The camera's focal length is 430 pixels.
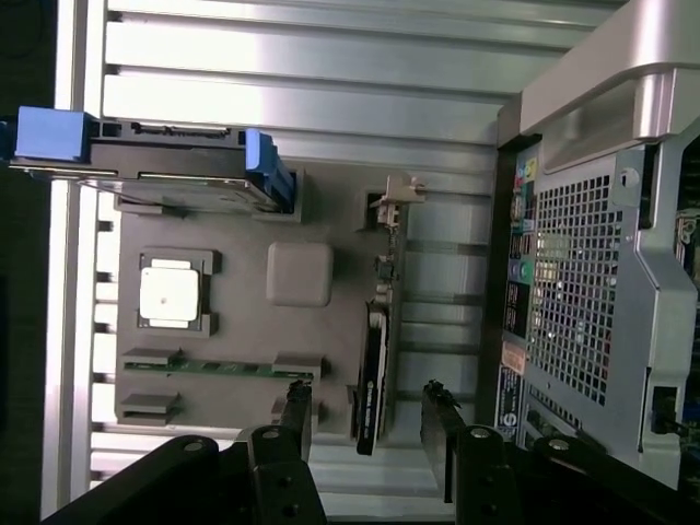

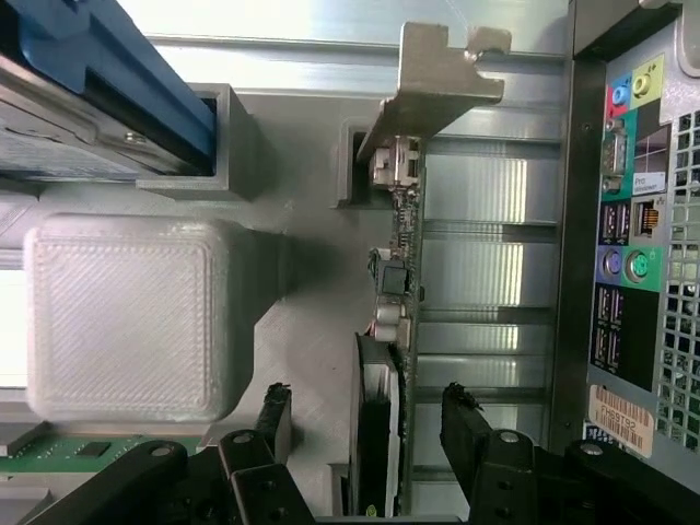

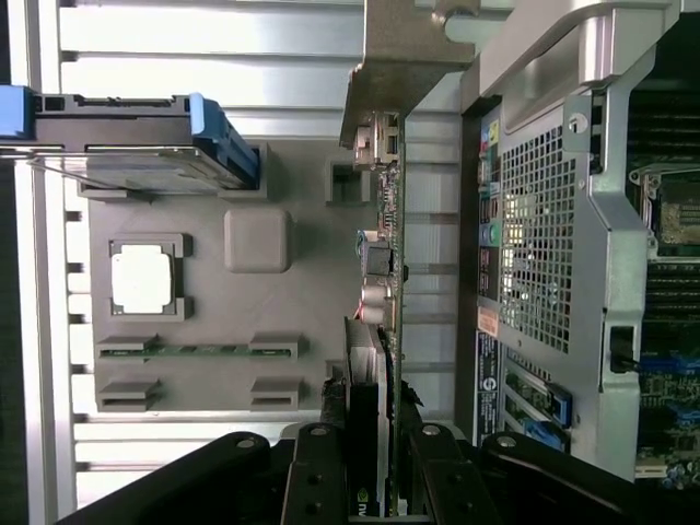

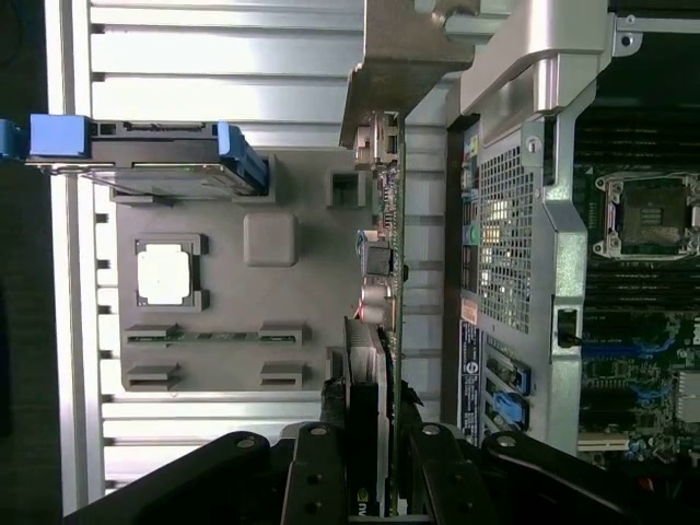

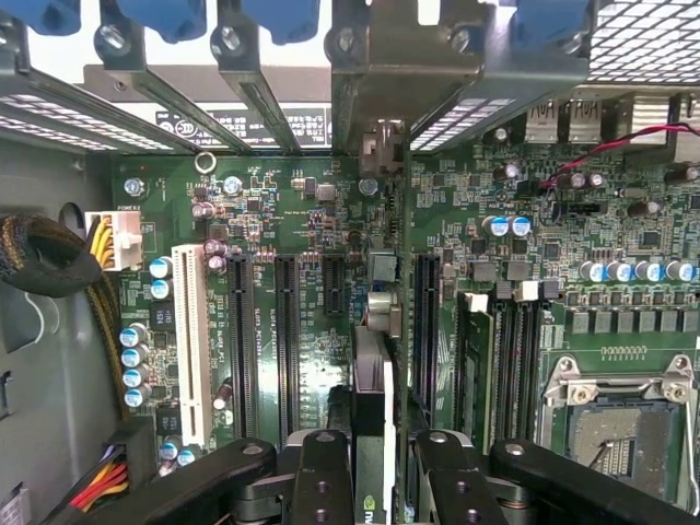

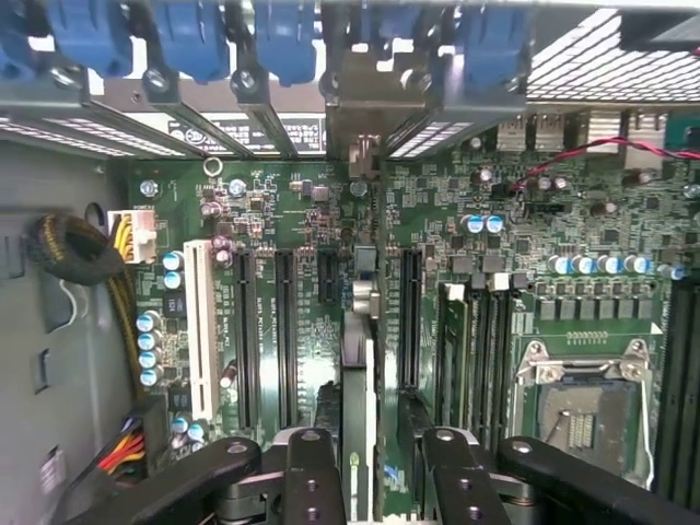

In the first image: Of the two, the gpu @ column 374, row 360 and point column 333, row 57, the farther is point column 333, row 57.
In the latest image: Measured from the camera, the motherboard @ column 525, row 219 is 21.4 cm away.
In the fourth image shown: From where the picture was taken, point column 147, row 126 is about 21.8 cm away.
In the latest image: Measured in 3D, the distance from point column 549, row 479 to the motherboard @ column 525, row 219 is 15.1 cm.
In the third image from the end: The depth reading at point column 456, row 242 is 36.6 cm.
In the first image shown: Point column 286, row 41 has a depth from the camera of 32.9 cm.
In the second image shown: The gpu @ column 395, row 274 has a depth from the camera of 12.7 cm.
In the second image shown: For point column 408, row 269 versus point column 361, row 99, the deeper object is point column 361, row 99.
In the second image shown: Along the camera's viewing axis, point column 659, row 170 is 15.5 cm out.
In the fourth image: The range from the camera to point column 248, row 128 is 37.1 cm.
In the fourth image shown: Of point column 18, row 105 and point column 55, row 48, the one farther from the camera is point column 18, row 105.
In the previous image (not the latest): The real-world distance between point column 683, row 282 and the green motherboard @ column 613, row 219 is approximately 4.6 cm.
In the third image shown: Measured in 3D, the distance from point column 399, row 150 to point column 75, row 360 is 32.8 cm.
